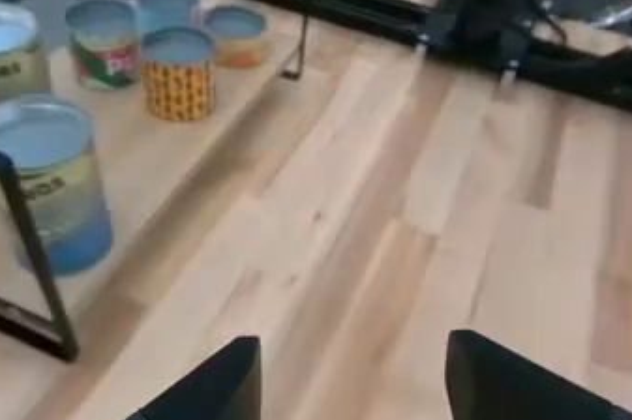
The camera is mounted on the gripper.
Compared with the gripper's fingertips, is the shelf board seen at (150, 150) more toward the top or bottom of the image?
Top.
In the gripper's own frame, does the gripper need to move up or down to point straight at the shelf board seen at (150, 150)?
Down.
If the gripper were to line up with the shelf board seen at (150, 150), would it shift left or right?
Left.
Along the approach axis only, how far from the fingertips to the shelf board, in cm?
40.7 cm.
